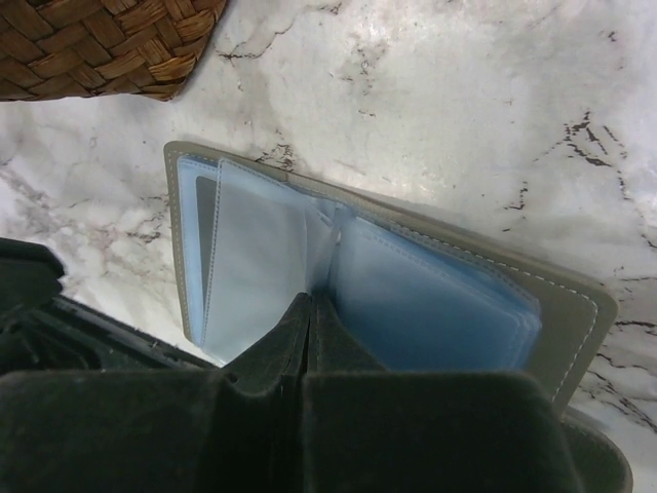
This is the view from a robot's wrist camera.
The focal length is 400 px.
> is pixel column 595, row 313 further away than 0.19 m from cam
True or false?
False
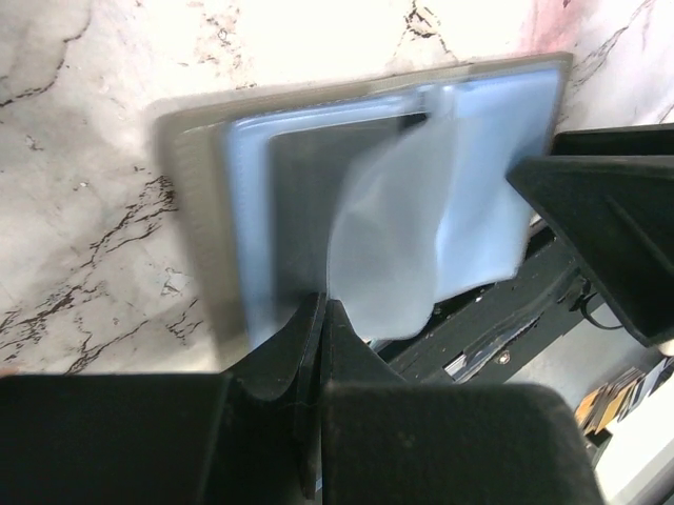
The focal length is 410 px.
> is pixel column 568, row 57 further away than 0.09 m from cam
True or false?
True
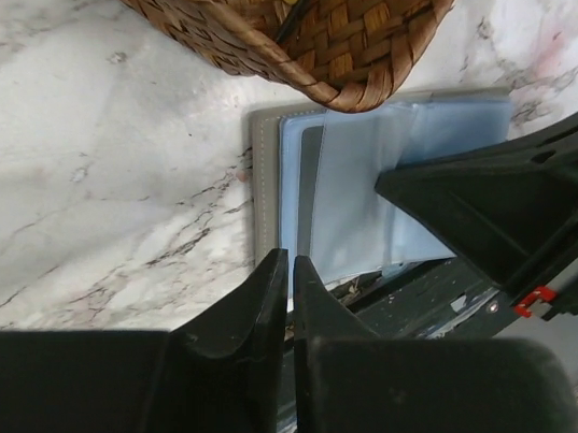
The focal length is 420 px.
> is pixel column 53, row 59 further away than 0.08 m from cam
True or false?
True
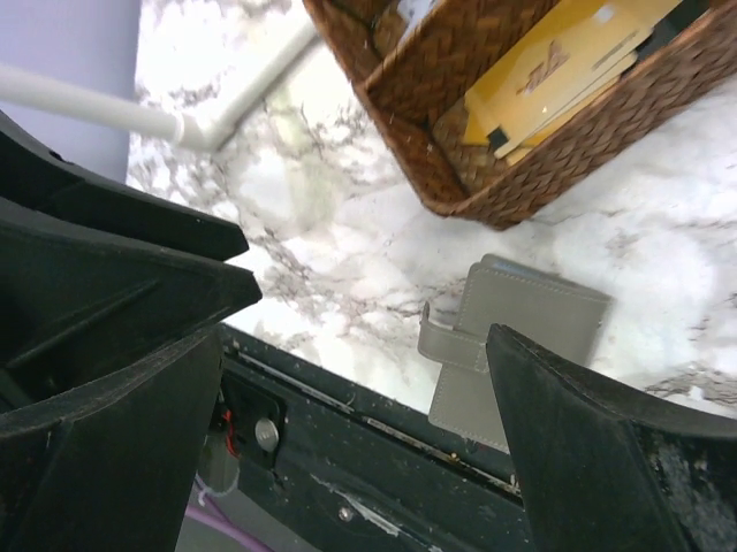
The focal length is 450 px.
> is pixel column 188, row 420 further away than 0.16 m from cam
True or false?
False
